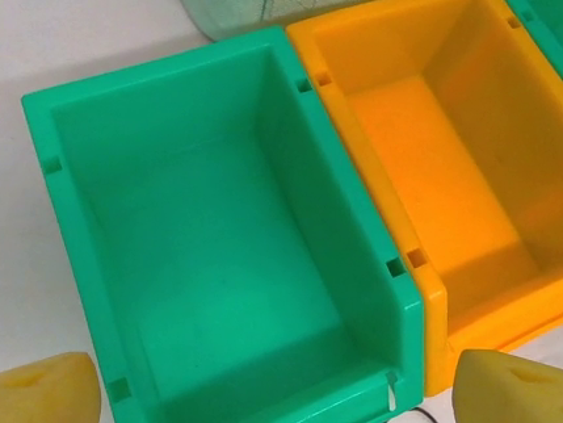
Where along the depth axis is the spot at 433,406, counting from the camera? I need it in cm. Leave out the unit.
27.0
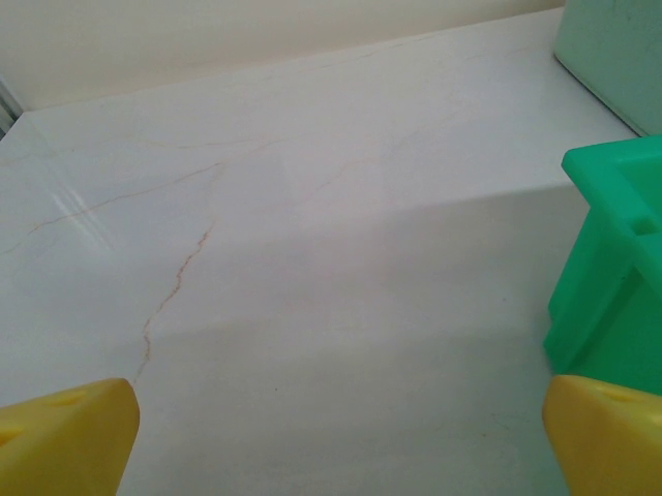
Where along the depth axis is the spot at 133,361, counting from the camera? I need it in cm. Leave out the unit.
18.7
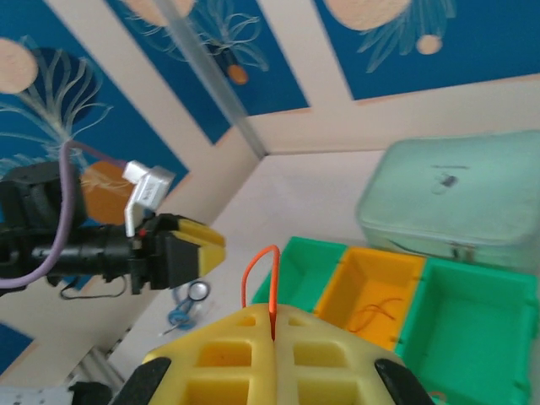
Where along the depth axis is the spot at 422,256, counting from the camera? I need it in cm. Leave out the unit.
49.2
